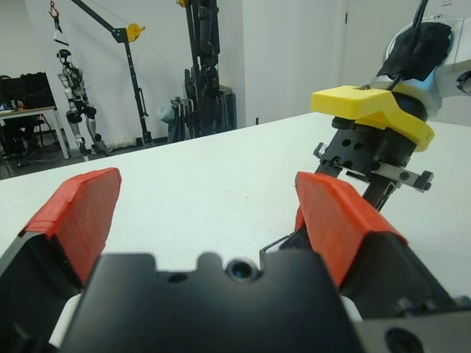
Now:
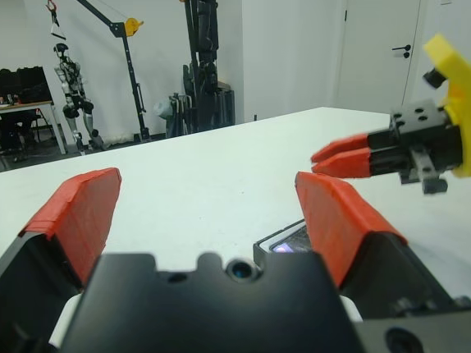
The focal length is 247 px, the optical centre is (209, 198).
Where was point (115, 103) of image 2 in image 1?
[117, 108]
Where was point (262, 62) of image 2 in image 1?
[264, 66]
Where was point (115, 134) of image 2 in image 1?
[117, 138]
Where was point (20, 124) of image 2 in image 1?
[23, 129]
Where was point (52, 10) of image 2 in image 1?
[55, 16]
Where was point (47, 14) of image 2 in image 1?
[50, 20]
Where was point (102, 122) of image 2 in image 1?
[105, 127]
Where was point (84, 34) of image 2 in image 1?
[86, 40]
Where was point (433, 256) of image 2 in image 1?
[439, 259]
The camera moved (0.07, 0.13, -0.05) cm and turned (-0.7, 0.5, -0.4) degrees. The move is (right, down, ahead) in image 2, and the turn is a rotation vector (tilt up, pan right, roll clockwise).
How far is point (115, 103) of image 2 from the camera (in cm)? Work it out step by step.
Match in image 1: (117, 108)
Lens distortion: small
Without the rotation = (117, 108) rotated by (0.7, -0.5, 0.4) degrees = (115, 104)
Disparity in y = 104 - 103 = 1 px, too small to triangulate
Depth by eye ≈ 279.7 cm
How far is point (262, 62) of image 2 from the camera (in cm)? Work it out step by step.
Match in image 1: (264, 66)
Lens distortion: small
Without the rotation = (264, 66) rotated by (0.7, -0.5, 0.4) degrees = (263, 63)
Disparity in x = 263 - 262 = 1 px, too small to triangulate
Depth by eye ≈ 215.8 cm
